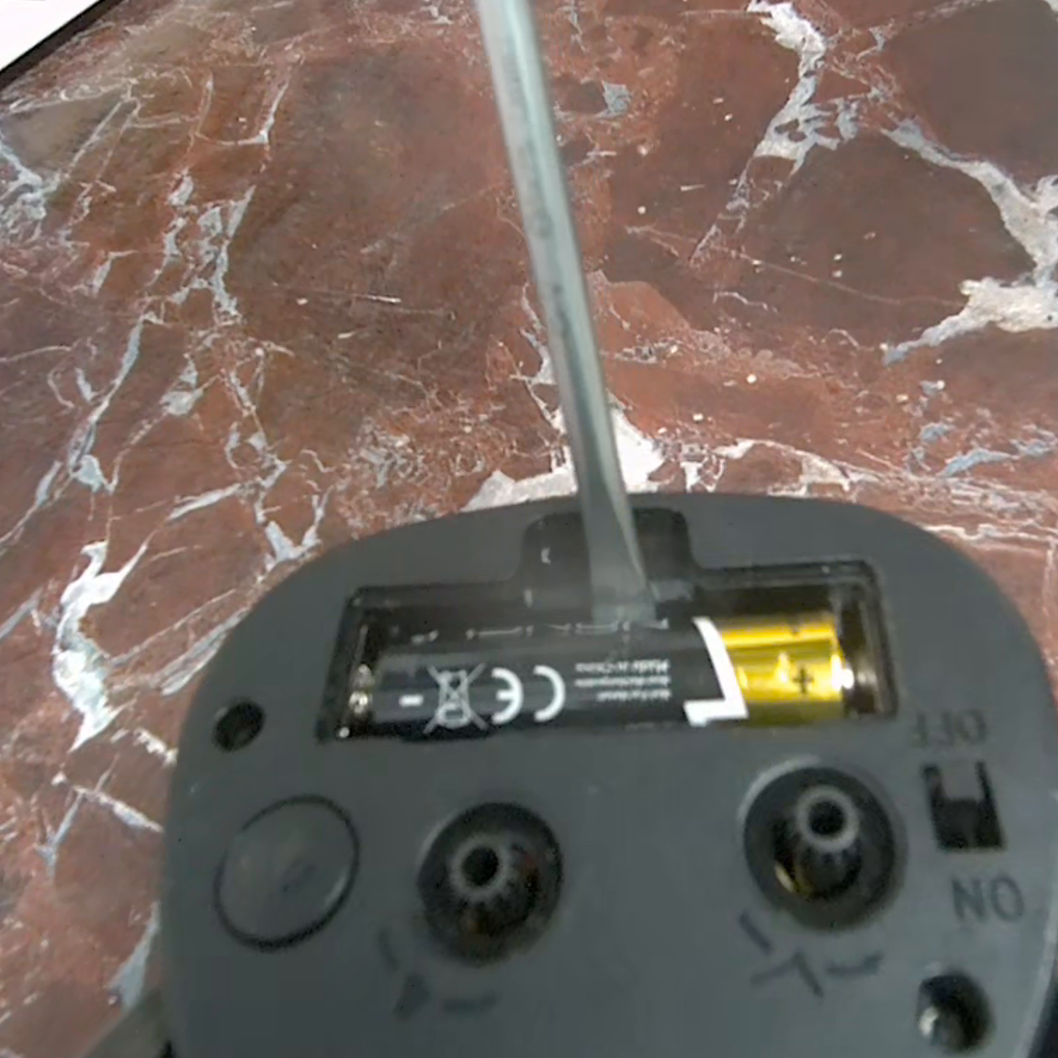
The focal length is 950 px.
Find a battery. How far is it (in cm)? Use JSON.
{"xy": [446, 684], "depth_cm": 9.2}
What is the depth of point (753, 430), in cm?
18.7
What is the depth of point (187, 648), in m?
0.167
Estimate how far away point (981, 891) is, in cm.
7.7
